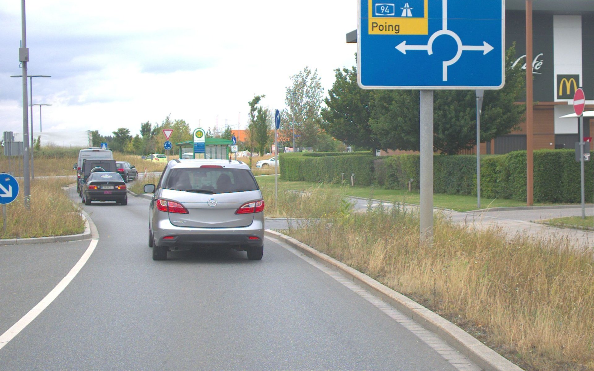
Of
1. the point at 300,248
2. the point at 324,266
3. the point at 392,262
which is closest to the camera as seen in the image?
the point at 392,262

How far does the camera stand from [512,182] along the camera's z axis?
33660 mm

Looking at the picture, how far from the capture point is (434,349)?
892 cm

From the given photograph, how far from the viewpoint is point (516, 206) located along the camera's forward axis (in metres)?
30.1

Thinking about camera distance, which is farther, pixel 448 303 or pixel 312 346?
pixel 448 303

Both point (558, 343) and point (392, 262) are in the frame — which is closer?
point (558, 343)

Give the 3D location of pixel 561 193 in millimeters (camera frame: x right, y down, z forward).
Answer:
(7632, 328, 30411)

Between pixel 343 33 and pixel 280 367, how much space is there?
10333 mm

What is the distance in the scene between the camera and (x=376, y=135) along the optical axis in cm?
4791

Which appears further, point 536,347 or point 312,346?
point 312,346

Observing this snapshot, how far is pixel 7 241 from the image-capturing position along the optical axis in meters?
19.7

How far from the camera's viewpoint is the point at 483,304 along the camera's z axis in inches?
378

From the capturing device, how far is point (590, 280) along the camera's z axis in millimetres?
11504

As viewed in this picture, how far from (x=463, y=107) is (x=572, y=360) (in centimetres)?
3026

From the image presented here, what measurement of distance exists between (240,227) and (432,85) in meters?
4.28

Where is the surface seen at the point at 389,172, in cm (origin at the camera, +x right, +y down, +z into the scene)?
(411, -39, 4624)

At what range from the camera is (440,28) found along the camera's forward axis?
57.9ft

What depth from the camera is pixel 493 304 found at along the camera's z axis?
33.5 feet

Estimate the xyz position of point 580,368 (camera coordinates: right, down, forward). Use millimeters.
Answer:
(1971, 1283, 7311)

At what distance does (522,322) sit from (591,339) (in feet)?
2.34

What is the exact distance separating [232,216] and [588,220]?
34.5ft

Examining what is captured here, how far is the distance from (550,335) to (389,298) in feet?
12.9

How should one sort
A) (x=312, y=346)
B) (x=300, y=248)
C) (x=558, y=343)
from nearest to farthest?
(x=558, y=343) < (x=312, y=346) < (x=300, y=248)
